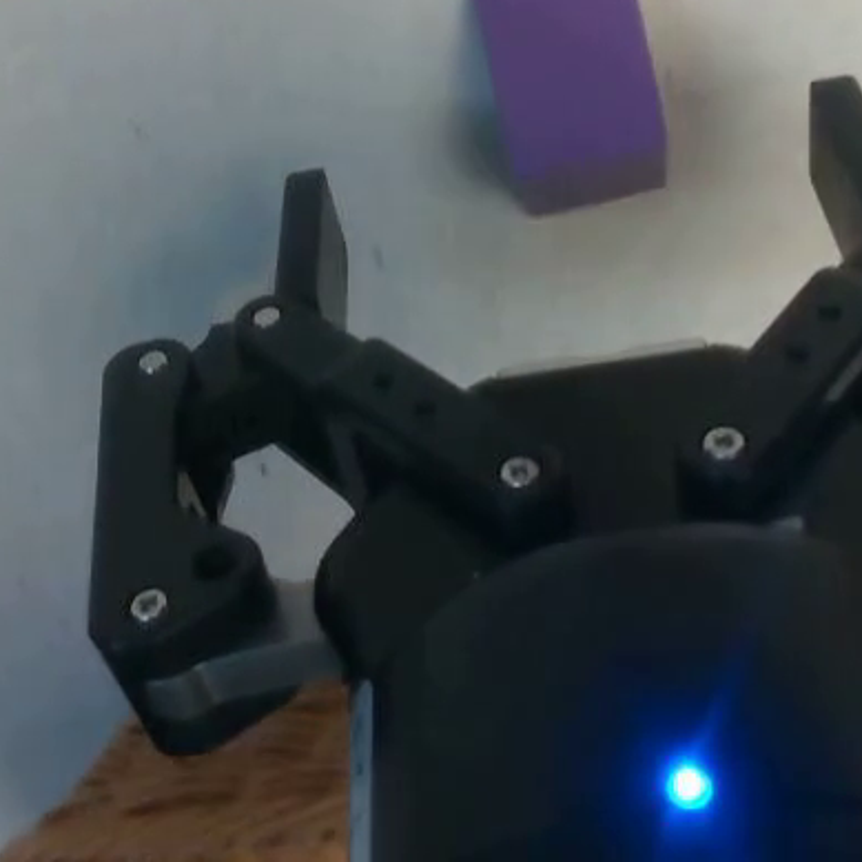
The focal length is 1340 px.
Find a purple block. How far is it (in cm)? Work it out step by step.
Pixel: (557, 3)
Edges: (493, 85), (650, 53)
Span in the image = √((650 − 493)² + (85 − 53)²) = 160 px
True span ≈ 2.8 cm
Distance from the camera = focal length × true span / span in the image = 1340 × 2.8 / 160 = 23.4 cm
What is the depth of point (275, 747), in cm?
33.1
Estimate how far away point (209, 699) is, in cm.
15.0
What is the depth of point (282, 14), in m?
0.258
